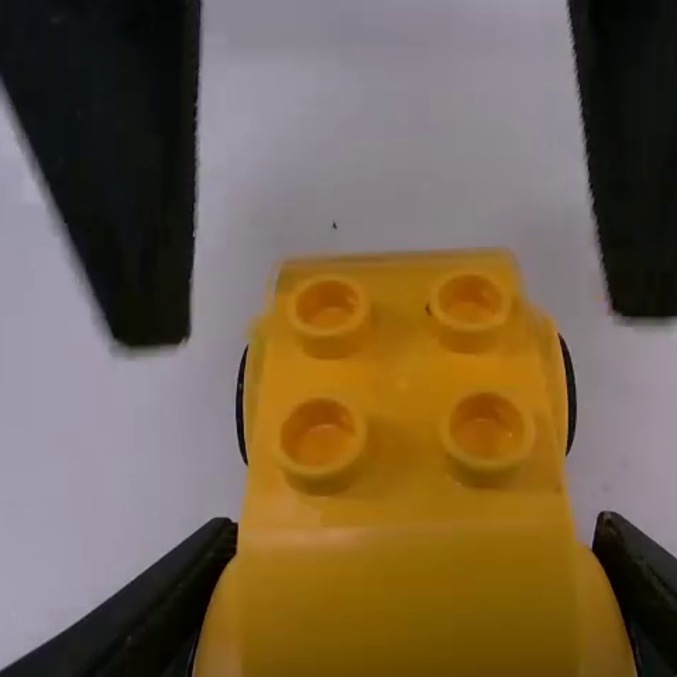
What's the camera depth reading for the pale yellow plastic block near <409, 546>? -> 2.3 inches
